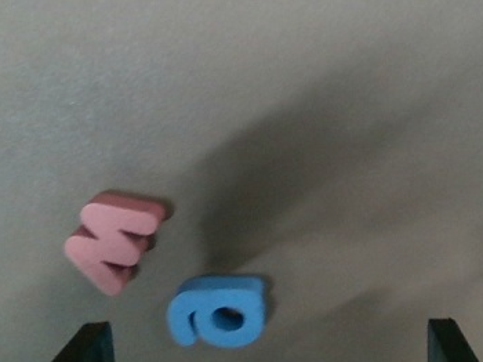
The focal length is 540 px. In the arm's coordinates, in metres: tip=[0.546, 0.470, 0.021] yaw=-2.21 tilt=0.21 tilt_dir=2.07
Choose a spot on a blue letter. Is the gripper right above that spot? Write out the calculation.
Blue letter: at (218, 310)
Going straight down, the gripper lands at: (280, 285)
Gap right in the image ~ -0.021 m
Gap up in the image ~ -0.008 m
Image right, in the arm's axes = (cos(yaw), sin(yaw)) = (cos(-2.21), sin(-2.21)) = (-0.597, -0.803)
Image up, in the arm's axes = (-sin(yaw), cos(yaw)) = (0.803, -0.597)
Move = gap right * image right + gap up * image up = -0.021 * (-0.597, -0.803) + (-0.008) * (0.803, -0.597) = (0.006, 0.022) m
Goal = tip + move = (0.546, 0.470) + (0.006, 0.022) = (0.552, 0.492) m
Distance to move = sqrt(0.006**2 + 0.022**2) = 0.023 m
Lined up (within 0.02 m)? 0.023 >= 0.02, so no
